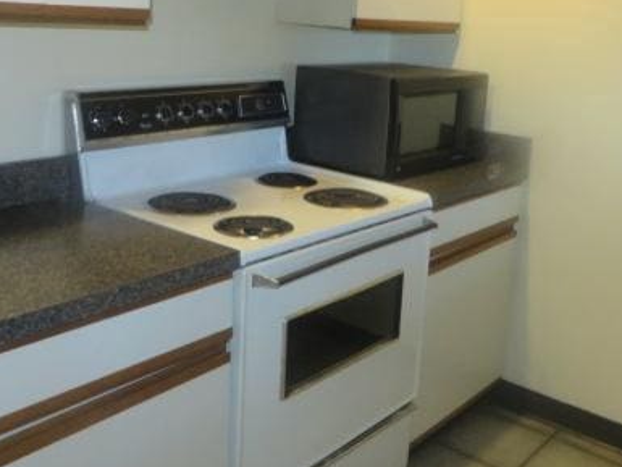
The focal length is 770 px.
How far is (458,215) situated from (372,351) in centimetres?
52

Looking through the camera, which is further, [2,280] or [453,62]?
[453,62]

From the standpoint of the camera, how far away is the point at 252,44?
2290 mm

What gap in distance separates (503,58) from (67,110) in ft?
4.83

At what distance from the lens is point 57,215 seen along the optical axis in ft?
5.83

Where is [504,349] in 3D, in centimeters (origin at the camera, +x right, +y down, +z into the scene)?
(70, 42, 281)

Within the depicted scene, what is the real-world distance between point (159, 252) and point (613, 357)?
169 centimetres

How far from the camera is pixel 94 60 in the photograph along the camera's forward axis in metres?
1.91

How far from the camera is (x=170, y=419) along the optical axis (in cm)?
155

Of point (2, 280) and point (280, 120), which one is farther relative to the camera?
point (280, 120)

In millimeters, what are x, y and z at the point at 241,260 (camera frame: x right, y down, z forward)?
(-139, 54, 1578)

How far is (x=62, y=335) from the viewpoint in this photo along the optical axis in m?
1.30

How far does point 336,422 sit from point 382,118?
2.77 ft

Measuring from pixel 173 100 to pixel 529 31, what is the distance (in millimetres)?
1225

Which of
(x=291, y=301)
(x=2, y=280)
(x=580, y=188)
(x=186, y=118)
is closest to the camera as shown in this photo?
(x=2, y=280)

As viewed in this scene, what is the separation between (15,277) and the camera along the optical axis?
55.0 inches

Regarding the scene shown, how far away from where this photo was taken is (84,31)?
6.14ft

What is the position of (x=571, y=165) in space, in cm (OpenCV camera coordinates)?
(86, -22, 251)

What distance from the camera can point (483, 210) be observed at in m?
2.41

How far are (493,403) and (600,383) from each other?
0.42 meters

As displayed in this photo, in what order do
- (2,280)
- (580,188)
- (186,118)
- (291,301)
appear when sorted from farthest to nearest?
1. (580,188)
2. (186,118)
3. (291,301)
4. (2,280)

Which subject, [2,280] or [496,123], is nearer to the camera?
[2,280]

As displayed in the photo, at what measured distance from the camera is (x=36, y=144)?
72.9 inches
